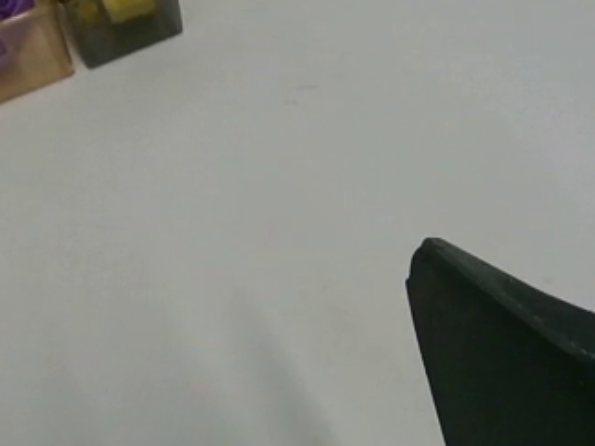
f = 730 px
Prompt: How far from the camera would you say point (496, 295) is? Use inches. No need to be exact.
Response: It's about 5 in away.

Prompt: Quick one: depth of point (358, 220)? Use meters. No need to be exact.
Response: Somewhere near 0.41 m.

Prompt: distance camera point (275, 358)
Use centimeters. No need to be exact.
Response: It's 36 cm away.

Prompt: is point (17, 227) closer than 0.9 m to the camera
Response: Yes

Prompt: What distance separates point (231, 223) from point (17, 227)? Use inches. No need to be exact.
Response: roughly 5 in

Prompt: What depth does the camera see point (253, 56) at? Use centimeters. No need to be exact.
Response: That's 48 cm.

